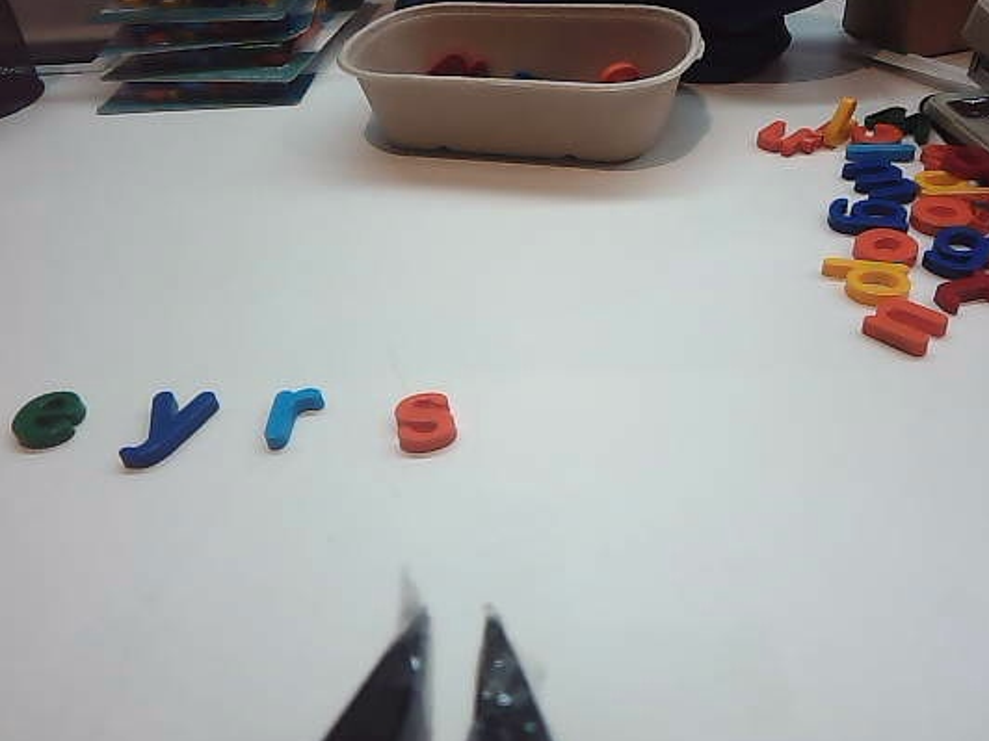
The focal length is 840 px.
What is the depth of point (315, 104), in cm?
52.1
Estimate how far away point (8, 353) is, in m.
0.341
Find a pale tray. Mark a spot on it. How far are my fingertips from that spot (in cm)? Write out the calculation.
Where the fingertips would meet: at (452, 630), depth ≈ 9.6 cm
Pale tray: at (521, 82), depth ≈ 40.6 cm
Forward = object depth - fingertip depth = 40.6 - 9.6 = 31.0 cm
Right of the fingertips ≈ 0.4 cm
Down from the fingertips ≈ -14.3 cm
Total distance = √(forward² + right² + down²) = √(31.0² + 0.4² + (-14.3)²) = 34.1 cm
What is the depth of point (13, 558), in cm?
25.8
